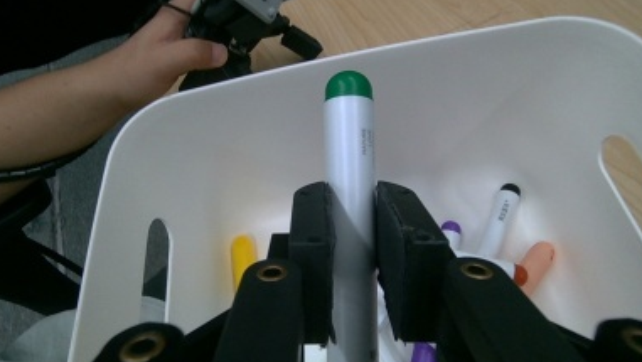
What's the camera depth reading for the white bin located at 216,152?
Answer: 230 mm
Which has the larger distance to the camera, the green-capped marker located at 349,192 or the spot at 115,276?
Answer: the spot at 115,276
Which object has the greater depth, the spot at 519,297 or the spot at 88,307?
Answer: the spot at 88,307
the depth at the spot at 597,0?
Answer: 373 mm
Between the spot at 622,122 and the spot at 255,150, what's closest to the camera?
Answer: the spot at 622,122
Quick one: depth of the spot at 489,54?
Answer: 196 mm
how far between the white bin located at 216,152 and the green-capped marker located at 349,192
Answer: 151 mm
